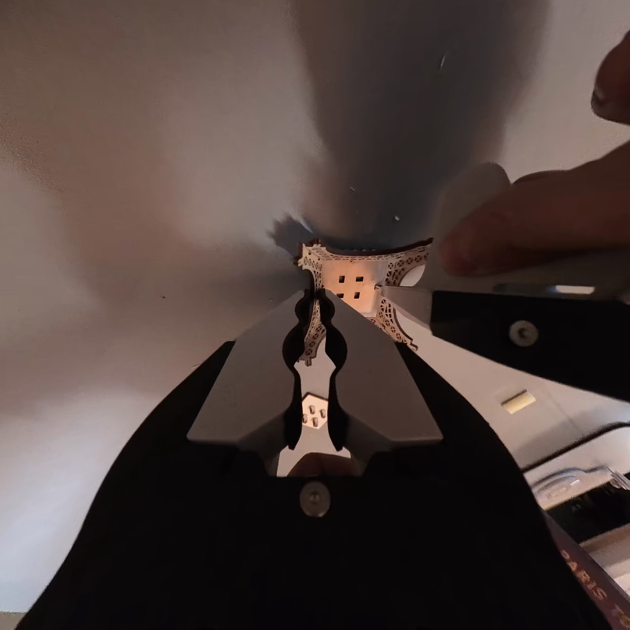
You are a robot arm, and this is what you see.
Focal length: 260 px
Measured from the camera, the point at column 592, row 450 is 0.334 m away.
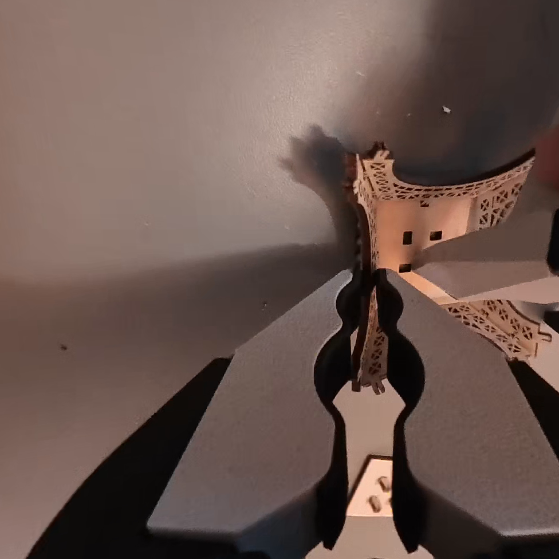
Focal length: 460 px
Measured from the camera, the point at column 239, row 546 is 0.062 m away.
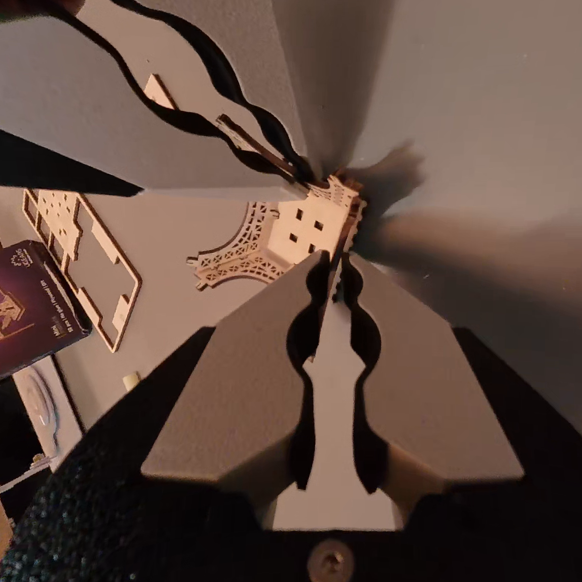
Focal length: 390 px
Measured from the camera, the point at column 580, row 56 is 0.093 m away.
